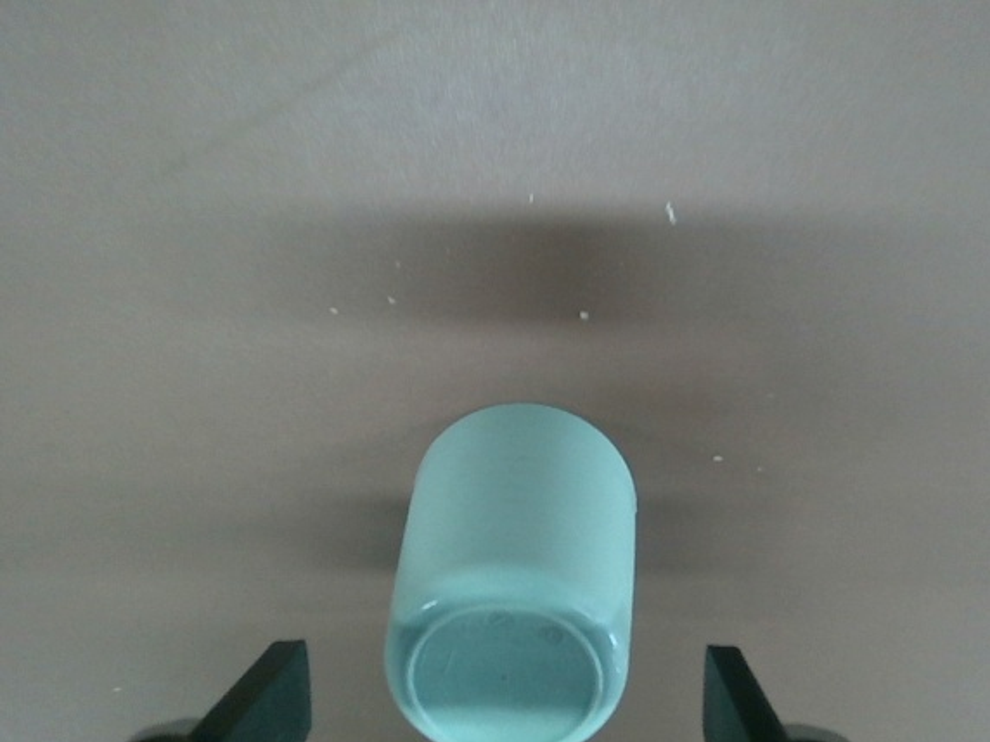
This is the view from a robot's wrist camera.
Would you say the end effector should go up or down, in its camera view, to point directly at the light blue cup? up
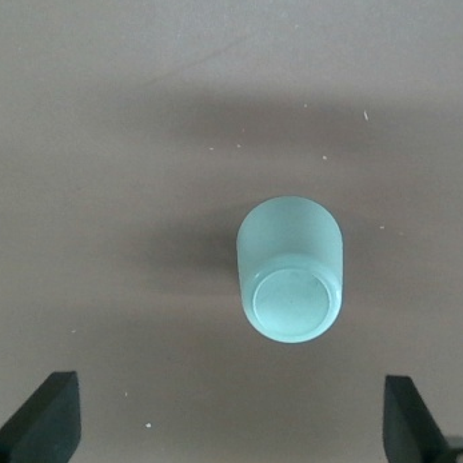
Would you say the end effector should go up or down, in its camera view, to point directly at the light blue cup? up
